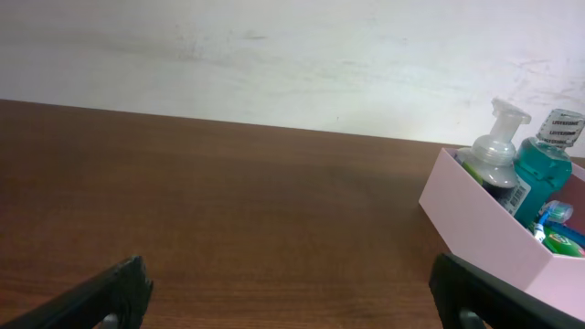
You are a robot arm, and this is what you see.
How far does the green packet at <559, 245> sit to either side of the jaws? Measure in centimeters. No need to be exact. About 32 centimeters right.
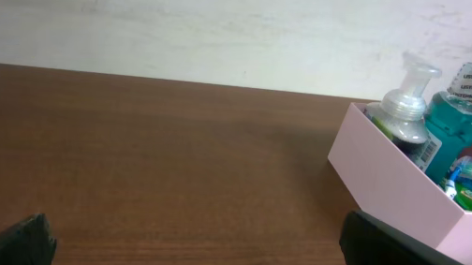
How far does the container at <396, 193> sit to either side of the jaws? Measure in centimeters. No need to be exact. About 20 centimeters right.
